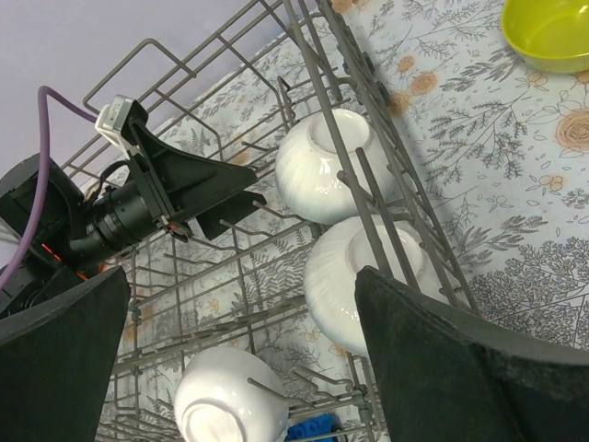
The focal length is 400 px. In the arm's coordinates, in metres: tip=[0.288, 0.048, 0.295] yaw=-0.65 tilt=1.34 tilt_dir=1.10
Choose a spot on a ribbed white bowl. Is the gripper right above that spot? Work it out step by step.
Ribbed white bowl: at (340, 255)
Going straight down, the gripper lands at: (443, 342)
Offset right in the picture ≈ -0.030 m
Offset up in the picture ≈ 0.056 m
Picture right, in the arm's axes = (cos(yaw), sin(yaw)) = (cos(-0.65), sin(-0.65)) = (0.796, -0.605)
Picture up, in the arm's axes = (-sin(yaw), cos(yaw)) = (0.605, 0.796)
Move = offset right * picture right + offset up * picture up = -0.030 * (0.796, -0.605) + 0.056 * (0.605, 0.796) = (0.010, 0.063) m
New position = tip + move = (0.288, 0.048) + (0.010, 0.063) = (0.298, 0.111) m
Distance to move = sqrt(0.010^2 + 0.063^2) = 0.064 m
Lined up (within 0.02 m)? 0.064 >= 0.02, so no
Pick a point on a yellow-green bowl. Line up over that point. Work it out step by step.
Yellow-green bowl: at (568, 34)
Going straight down, the gripper lands at: (443, 342)
Offset right in the picture ≈ 0.160 m
Offset up in the picture ≈ 0.261 m
Picture right, in the arm's axes = (cos(yaw), sin(yaw)) = (cos(-0.65), sin(-0.65)) = (0.796, -0.605)
Picture up, in the arm's axes = (-sin(yaw), cos(yaw)) = (0.605, 0.796)
Move = offset right * picture right + offset up * picture up = 0.160 * (0.796, -0.605) + 0.261 * (0.605, 0.796) = (0.285, 0.111) m
New position = tip + move = (0.288, 0.048) + (0.285, 0.111) = (0.573, 0.159) m
Distance to move = sqrt(0.285^2 + 0.111^2) = 0.306 m
Lined up before the move (within 0.02 m)? 0.306 >= 0.02, so no
